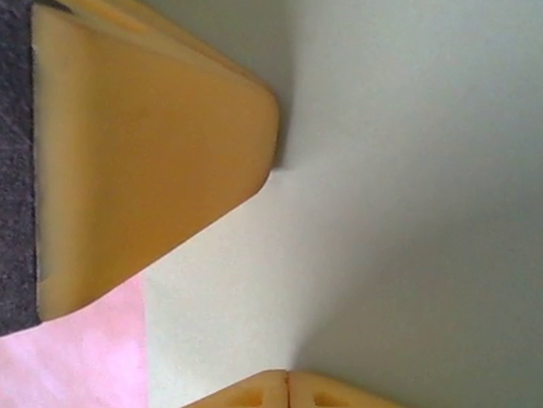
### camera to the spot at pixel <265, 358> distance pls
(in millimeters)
98mm

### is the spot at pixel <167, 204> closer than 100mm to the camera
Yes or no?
yes

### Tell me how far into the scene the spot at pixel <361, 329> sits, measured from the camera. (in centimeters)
8.4cm

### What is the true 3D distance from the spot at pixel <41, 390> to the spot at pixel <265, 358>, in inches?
3.5in

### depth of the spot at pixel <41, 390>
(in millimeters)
155mm

